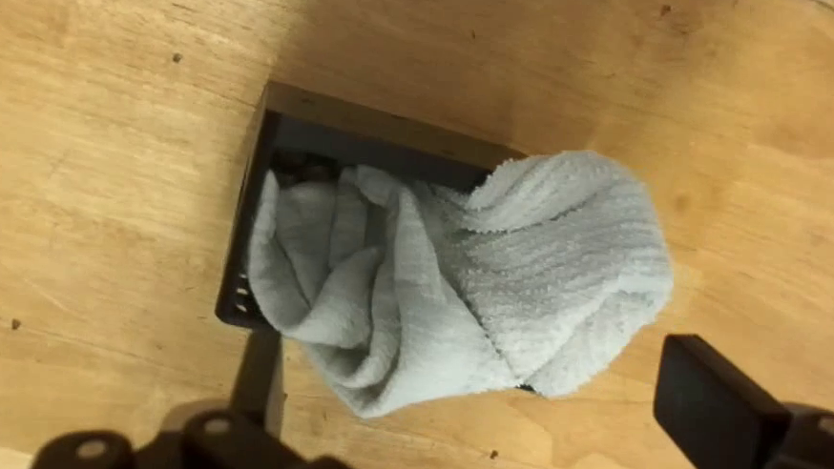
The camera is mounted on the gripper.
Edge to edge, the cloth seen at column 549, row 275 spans 0.072 metres.
